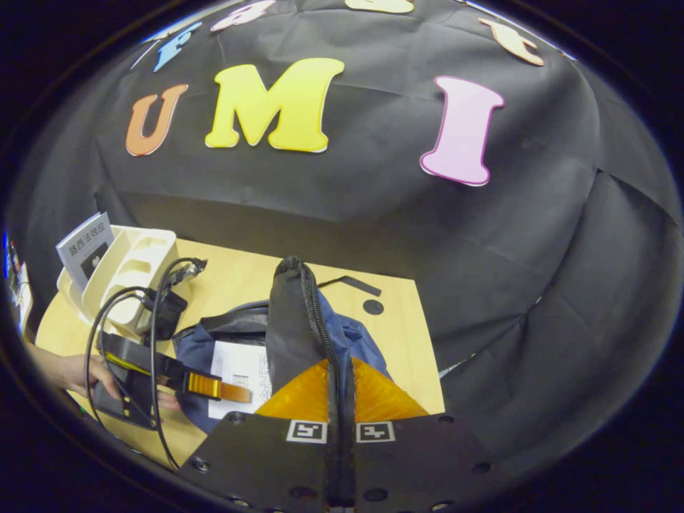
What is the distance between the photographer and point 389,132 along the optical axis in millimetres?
464

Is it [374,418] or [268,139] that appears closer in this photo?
[374,418]

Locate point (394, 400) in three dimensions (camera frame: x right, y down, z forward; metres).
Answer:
(0.024, 0.072, 0.085)

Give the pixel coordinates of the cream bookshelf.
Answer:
[130, 271]

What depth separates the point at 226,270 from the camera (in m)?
0.649

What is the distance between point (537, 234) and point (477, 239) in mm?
205

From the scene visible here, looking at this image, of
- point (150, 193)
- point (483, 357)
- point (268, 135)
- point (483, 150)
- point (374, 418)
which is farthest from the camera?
point (483, 357)

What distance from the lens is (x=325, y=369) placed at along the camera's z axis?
0.387 feet

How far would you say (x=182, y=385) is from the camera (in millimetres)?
185

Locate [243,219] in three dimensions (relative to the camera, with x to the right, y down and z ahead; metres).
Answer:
(-0.293, -0.131, 0.657)

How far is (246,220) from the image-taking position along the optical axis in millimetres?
658

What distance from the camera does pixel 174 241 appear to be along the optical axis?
1.338 feet

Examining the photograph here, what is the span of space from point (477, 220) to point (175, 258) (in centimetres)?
73.4

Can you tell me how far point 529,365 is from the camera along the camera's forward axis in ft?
1.596

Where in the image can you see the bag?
(350, 342)

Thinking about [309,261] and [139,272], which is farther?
[309,261]

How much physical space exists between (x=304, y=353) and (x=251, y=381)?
300mm

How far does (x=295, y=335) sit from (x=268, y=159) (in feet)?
1.817

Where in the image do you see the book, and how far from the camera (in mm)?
(239,367), 363 mm

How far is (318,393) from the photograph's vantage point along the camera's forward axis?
0.092 meters
